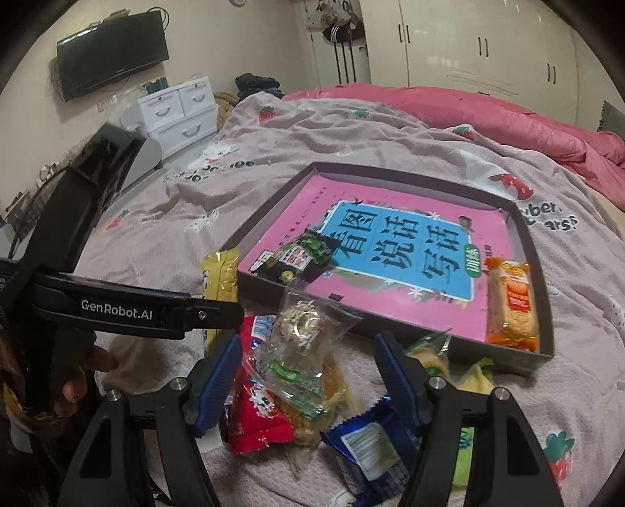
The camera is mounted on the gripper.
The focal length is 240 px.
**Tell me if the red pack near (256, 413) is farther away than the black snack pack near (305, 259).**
no

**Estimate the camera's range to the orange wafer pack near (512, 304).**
13.7 cm

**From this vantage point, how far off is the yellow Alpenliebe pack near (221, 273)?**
17.9 cm

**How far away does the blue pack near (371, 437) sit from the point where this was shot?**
9.8 cm

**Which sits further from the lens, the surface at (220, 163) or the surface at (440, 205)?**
the surface at (220, 163)

